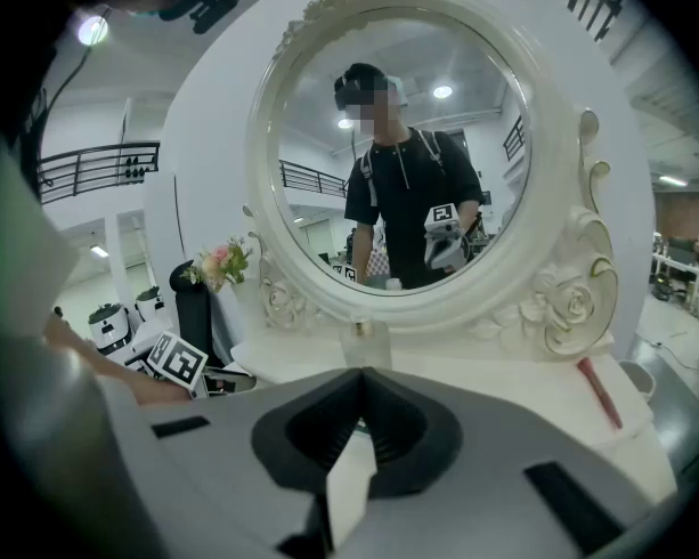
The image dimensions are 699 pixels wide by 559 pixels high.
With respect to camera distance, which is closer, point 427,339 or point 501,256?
point 501,256

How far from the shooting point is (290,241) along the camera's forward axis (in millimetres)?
336

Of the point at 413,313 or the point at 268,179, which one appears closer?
the point at 413,313

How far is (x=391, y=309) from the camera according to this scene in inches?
9.54

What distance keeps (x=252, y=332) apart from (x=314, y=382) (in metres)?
0.476

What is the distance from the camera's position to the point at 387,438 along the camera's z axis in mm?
70

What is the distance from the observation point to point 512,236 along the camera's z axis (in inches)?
5.86

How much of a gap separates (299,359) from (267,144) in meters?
0.470

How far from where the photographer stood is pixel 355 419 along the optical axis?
0.088 meters

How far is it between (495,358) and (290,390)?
268 millimetres

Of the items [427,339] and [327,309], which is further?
[327,309]

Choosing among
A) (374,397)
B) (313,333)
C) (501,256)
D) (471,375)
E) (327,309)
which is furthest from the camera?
(313,333)

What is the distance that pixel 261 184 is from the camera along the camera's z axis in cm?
32.7

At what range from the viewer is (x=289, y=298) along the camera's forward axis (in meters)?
0.368

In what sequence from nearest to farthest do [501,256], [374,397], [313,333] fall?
1. [374,397]
2. [501,256]
3. [313,333]

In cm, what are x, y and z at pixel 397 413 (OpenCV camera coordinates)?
(2.2, 6.3, 6.6)

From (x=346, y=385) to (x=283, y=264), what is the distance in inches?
11.50

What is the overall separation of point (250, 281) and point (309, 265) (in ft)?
0.802

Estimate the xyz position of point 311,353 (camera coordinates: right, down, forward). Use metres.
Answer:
(-0.076, 0.147, 0.325)

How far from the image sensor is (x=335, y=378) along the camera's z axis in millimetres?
88

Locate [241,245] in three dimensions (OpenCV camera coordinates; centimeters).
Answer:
(-27.2, -8.4, 39.1)

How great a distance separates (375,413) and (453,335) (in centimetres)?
18.2

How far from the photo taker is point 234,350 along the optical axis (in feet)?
1.218
